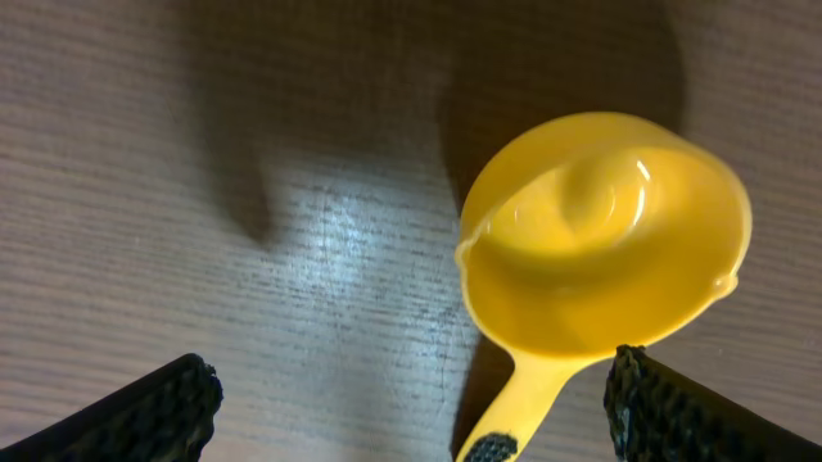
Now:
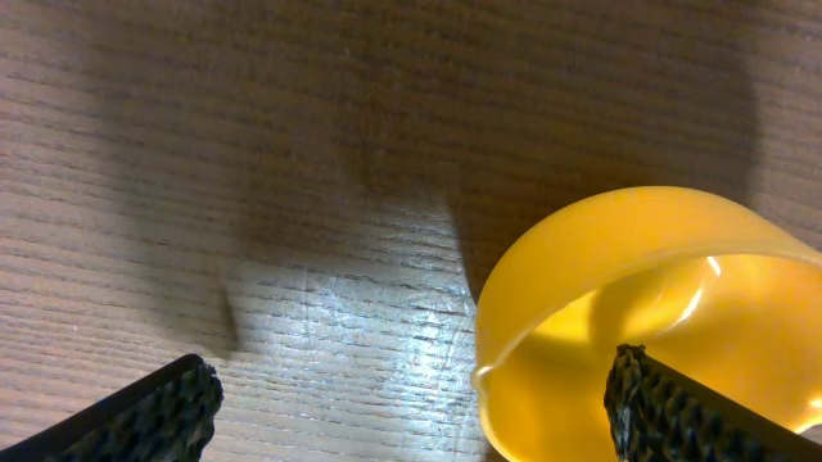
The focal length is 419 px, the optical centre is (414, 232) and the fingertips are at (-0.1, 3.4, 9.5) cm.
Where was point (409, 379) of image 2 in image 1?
[407, 290]
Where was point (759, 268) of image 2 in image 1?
[677, 176]
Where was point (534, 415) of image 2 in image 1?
[509, 310]
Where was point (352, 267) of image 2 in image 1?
[361, 189]
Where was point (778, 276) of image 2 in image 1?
[692, 181]
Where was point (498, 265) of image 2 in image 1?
[477, 180]
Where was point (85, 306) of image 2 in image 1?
[148, 219]
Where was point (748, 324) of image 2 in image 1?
[675, 231]
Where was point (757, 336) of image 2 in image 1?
[681, 241]
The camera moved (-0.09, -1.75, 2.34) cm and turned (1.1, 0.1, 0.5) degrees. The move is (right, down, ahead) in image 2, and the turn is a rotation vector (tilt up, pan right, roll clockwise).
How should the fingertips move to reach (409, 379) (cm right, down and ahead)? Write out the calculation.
Same point in image 1: (407, 290)
Lens distortion: small
With the camera's turn undone = (407, 290) rotated by (-1.1, -0.1, -0.5) degrees = (407, 298)
Shift in y = 298 - 379 = -81 px
Pixels from centre = 298 - 232 = 66 px
Depth = (focal length * move down - pixels from centre * move ahead) / shift = (419 * (-1.75) - 66 * 2.34) / (-81) = (-733.25 - 154.44) / (-81) = -887.69 / (-81) = 11.0 cm
Right of the camera = (x - centre x) * depth / focal length = (409 - 414) * 11.0 / 419 = -0.1 cm
Down from the camera = (y - centre y) * depth / focal length = (379 - 232) * 11.0 / 419 = 3.9 cm
Offset = (right, down, depth) - fingertips = (-0.1, 3.9, 11.0) - (-0.1, 3.4, 9.5) = (0.0, 0.5, 1.5) cm
Between the fingers? maybe
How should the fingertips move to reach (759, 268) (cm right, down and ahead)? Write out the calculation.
Same point in image 1: (677, 176)
Lens distortion: small
With the camera's turn undone = (677, 176) rotated by (-1.1, -0.1, -0.5) degrees = (675, 182)
Shift in y = 182 - 268 = -86 px
Pixels from centre = 182 - 232 = -50 px
Depth = (focal length * move down - pixels from centre * move ahead) / shift = (419 * (-1.75) - (-50) * 2.34) / (-86) = (-733.25 - (-117)) / (-86) = -616.25 / (-86) = 7.2 cm
Right of the camera = (x - centre x) * depth / focal length = (759 - 414) * 7.2 / 419 = 5.9 cm
Down from the camera = (y - centre y) * depth / focal length = (268 - 232) * 7.2 / 419 = 0.6 cm
Offset = (right, down, depth) - fingertips = (5.9, 0.6, 7.2) - (-0.1, 3.4, 9.5) = (6.0, -2.8, -2.3) cm
Between the fingers? no
